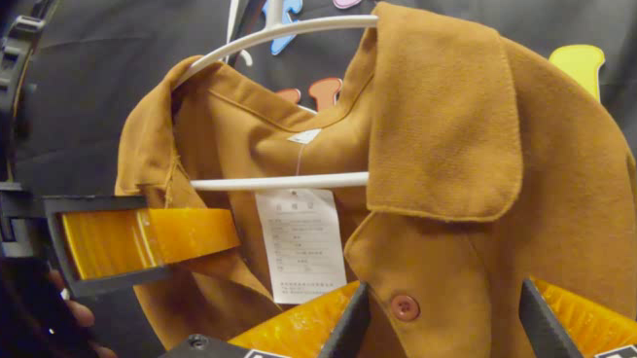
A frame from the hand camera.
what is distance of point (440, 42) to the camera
114 millimeters.
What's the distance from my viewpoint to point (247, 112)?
218 millimeters.
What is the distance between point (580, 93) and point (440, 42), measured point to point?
70 millimeters.
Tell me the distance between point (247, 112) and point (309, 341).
172 millimeters.
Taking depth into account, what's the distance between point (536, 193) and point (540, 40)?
658 millimeters.
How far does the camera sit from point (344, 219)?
192 millimeters.
